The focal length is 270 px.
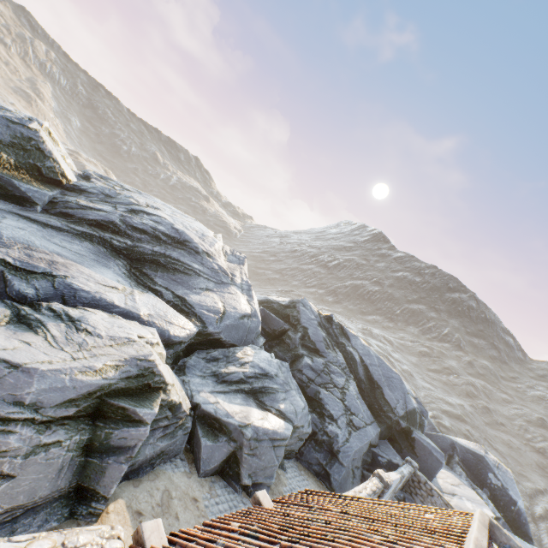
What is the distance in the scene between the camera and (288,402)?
13.9m

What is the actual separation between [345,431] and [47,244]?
57.3ft

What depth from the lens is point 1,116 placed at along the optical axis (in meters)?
13.2

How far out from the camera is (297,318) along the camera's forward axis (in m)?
21.8

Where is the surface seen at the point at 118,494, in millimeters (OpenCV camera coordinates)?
(-4380, 6214, 7723)

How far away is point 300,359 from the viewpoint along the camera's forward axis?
18.8 metres

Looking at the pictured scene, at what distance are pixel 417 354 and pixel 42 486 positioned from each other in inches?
2811

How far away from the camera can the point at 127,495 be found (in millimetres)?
7844

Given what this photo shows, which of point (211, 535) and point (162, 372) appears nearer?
point (211, 535)

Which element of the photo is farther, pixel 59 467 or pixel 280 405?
pixel 280 405

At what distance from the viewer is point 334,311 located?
77.8 m

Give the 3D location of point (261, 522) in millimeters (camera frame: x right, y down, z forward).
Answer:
(-238, 4766, 5250)

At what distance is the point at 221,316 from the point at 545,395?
89.3 metres

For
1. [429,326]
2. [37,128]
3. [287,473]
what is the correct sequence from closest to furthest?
1. [287,473]
2. [37,128]
3. [429,326]

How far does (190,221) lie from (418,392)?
4467 cm

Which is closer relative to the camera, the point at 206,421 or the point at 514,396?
the point at 206,421

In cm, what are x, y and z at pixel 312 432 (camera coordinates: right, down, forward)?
(214, 893, 1541)

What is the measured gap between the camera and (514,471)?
123 ft

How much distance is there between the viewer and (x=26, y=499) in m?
5.64

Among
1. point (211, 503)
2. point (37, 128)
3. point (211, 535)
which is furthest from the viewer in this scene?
point (37, 128)

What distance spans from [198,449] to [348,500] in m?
5.89

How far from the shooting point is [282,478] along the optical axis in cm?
1283

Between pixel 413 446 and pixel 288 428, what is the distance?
11.4 meters
